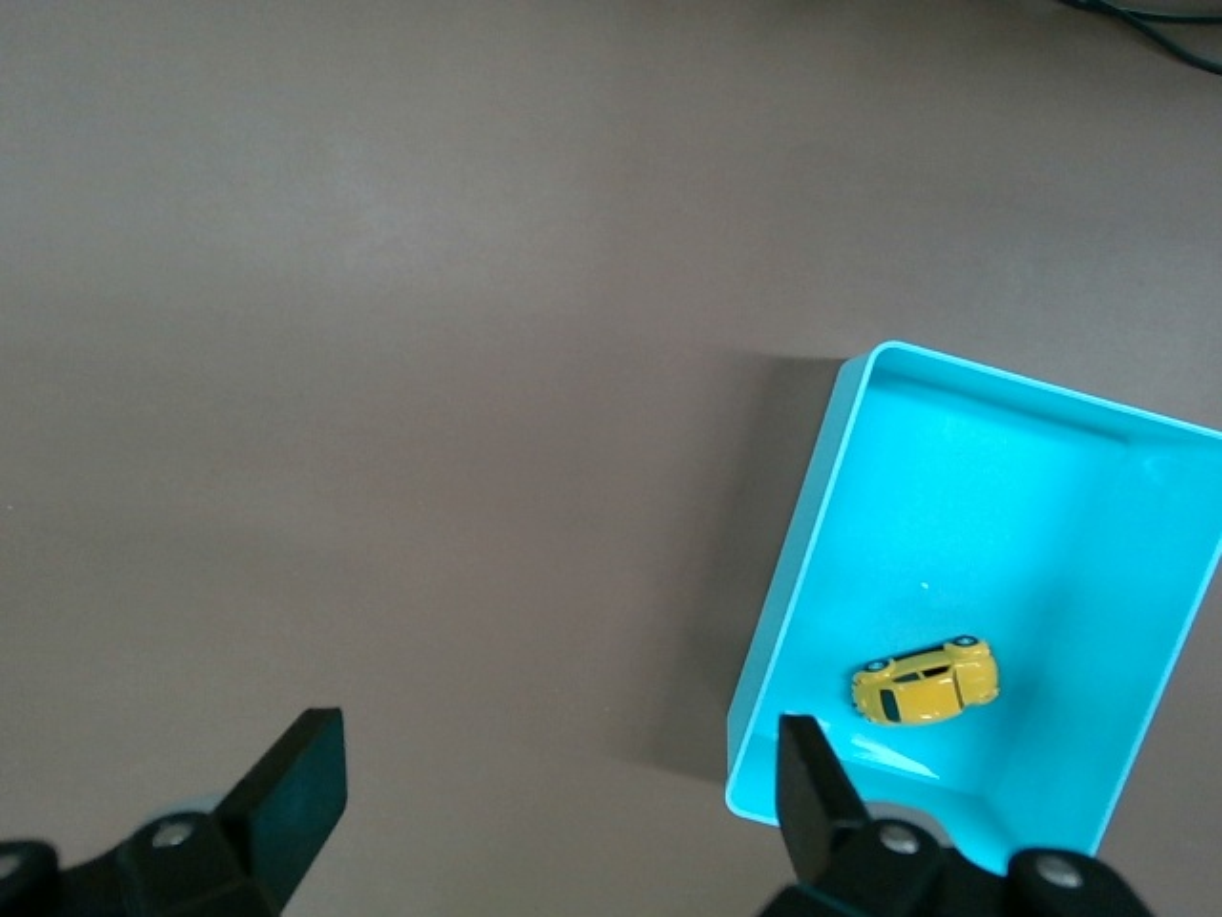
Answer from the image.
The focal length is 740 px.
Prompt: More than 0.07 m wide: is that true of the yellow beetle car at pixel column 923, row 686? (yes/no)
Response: no

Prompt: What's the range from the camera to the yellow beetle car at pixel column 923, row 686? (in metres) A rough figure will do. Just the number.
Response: 0.53

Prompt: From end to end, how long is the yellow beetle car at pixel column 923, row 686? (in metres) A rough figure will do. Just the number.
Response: 0.10

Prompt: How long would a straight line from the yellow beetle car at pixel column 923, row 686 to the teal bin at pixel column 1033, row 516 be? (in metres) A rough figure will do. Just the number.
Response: 0.15

